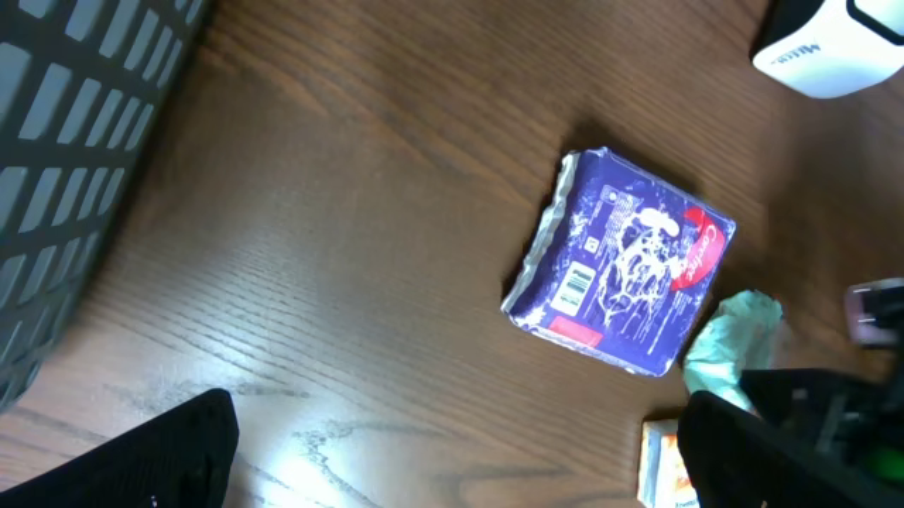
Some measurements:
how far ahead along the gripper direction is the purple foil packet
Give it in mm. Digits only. 189
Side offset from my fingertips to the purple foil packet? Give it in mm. right: 101
